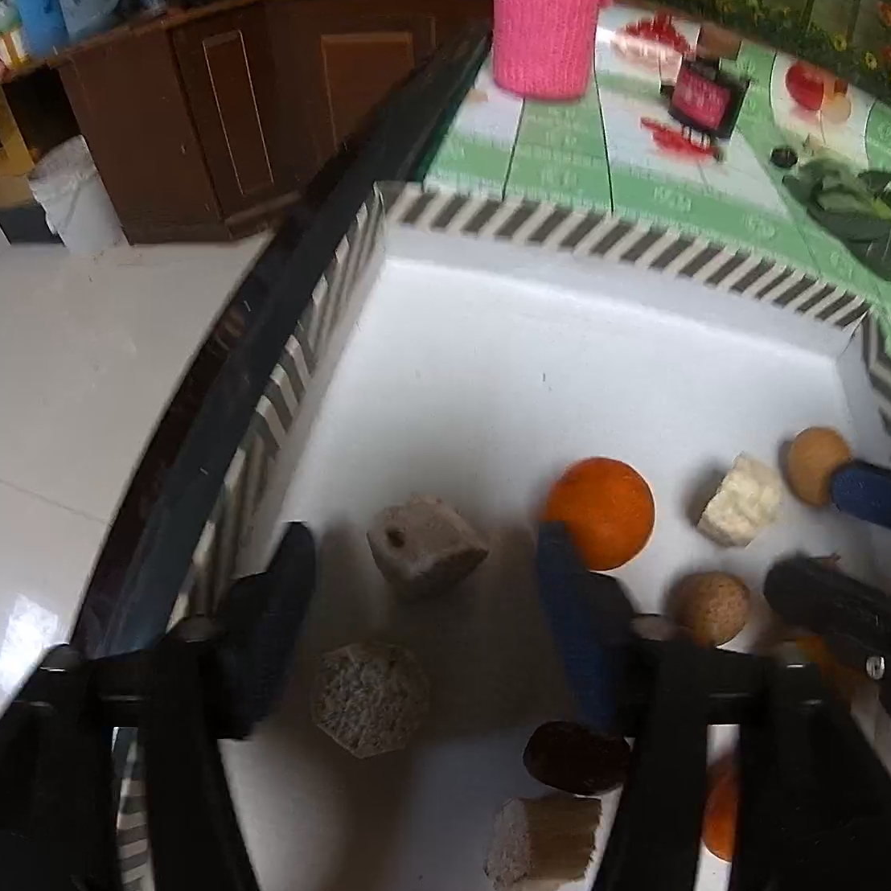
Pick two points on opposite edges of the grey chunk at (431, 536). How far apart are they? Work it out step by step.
Actual size ~ 2.3 cm
Opposite edges: (388, 581), (456, 512)
Size in pixels = sqrt((456 - 388)**2 + (581 - 512)**2) = 97 px
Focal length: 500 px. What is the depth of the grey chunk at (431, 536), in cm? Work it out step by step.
Distance = focal length * actual size / size in pixels = 500 * 2.3 / 97 = 11.9 cm
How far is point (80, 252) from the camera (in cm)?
138.1
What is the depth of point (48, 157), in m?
1.213
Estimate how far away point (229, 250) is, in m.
1.366
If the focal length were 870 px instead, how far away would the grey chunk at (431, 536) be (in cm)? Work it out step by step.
Distance = focal length * actual size / size in pixels = 870 * 2.3 / 97 = 20.6 cm
